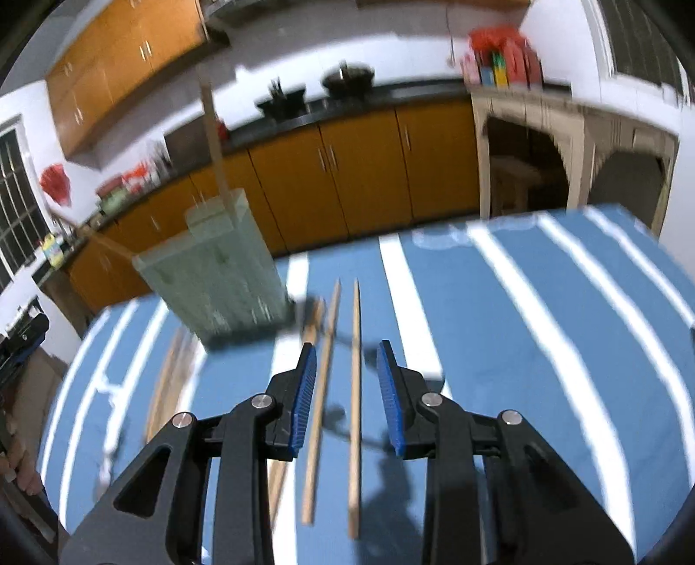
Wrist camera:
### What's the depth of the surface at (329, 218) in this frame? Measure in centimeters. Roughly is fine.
The surface at (329, 218) sits about 147cm away.

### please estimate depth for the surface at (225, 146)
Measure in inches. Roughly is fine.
About 50in from the camera.

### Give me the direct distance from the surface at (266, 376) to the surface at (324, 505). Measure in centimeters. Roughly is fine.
Roughly 14cm.

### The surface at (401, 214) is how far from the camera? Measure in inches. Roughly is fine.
I'd estimate 58in.

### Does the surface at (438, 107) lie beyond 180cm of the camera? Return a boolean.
False

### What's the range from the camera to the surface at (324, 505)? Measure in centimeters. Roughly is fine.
About 15cm from the camera.

